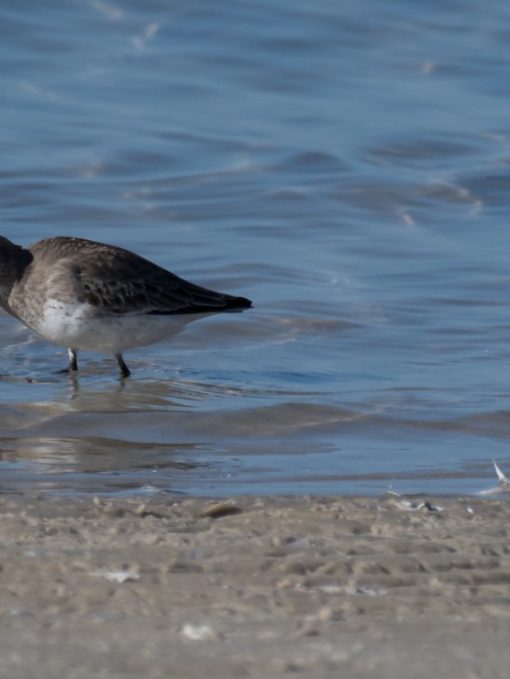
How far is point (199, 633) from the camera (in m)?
7.402
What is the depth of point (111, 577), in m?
8.367
